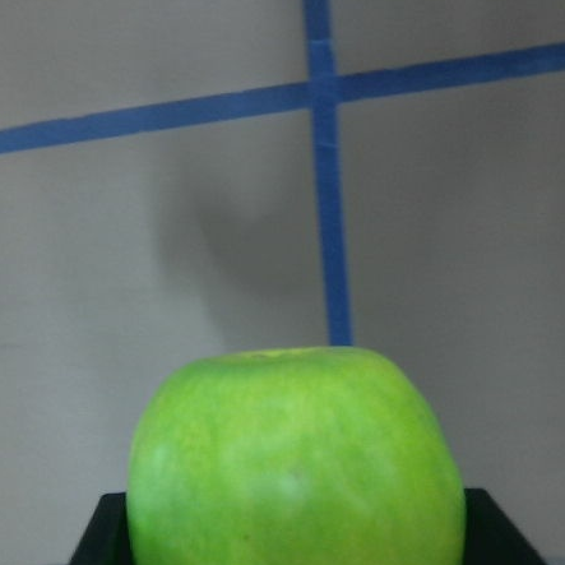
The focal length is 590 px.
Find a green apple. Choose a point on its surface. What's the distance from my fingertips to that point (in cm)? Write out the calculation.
Where the fingertips would meet: at (290, 509), depth ≈ 16.0 cm
Green apple: at (293, 476), depth ≈ 11.3 cm
Ahead = object depth - fingertip depth = 11.3 - 16.0 = -4.7 cm
Right of the fingertips ≈ -0.3 cm
Down from the fingertips ≈ -2.3 cm
Straight-line distance = √(ahead² + right² + down²) = √((-4.7)² + (-0.3)² + (-2.3)²) = 5.2 cm
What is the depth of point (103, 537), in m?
0.123
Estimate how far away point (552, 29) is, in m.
0.217
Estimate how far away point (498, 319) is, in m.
0.246
